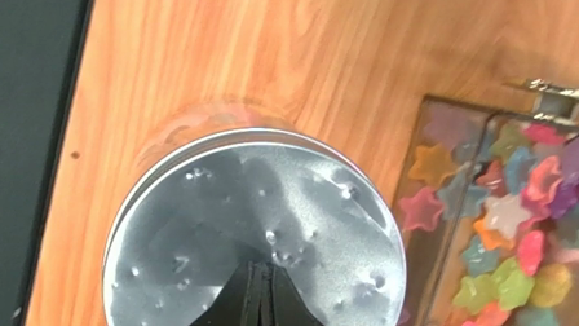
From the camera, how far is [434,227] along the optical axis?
10.43 inches

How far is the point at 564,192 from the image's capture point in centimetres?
25.8

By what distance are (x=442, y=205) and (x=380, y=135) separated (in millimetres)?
44

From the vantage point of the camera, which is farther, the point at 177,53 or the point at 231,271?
the point at 177,53

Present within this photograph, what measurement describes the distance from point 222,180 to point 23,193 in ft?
0.41

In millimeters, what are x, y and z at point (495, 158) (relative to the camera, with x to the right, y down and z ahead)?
(93, -2, 256)

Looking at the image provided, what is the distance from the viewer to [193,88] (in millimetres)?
235

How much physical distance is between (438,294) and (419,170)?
6.8 cm

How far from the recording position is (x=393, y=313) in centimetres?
15.8

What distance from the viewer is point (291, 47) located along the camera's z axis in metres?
0.24

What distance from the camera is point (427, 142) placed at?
0.25 meters

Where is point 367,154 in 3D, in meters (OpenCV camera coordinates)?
(0.035, -0.003, 0.257)

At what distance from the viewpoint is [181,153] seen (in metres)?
0.15

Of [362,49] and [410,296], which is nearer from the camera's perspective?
[362,49]

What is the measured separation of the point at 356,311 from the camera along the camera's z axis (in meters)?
0.16

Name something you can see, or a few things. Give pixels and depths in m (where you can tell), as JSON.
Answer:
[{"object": "silver lid", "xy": [255, 239], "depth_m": 0.148}, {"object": "clear divided box", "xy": [509, 246]}]

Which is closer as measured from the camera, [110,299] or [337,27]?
[110,299]
